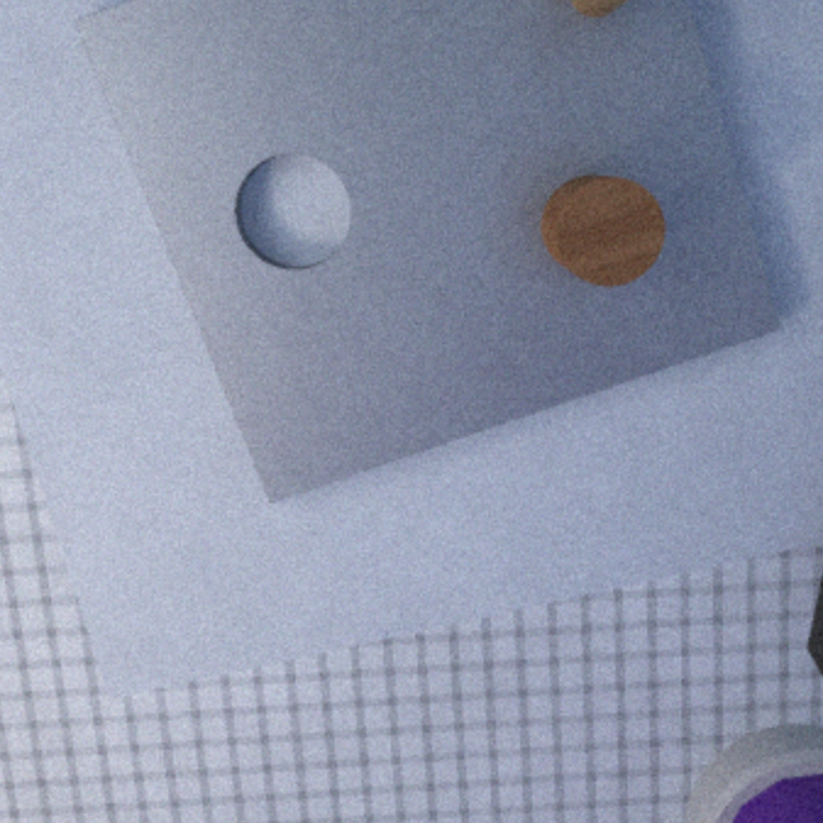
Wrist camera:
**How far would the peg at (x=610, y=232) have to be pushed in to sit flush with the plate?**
roughly 36 mm

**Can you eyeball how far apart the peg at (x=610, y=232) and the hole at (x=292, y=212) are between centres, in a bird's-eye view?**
roughly 107 mm

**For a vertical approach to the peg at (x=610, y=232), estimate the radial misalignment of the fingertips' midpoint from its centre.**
roughly 71 mm

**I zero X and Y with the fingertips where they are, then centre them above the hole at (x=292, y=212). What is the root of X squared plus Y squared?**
roughly 45 mm

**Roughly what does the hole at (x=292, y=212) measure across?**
roughly 41 mm

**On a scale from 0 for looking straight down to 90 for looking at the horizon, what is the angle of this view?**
roughly 15 degrees

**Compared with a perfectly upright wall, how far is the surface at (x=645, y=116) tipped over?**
roughly 90 degrees

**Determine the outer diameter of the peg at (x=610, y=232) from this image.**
roughly 35 mm

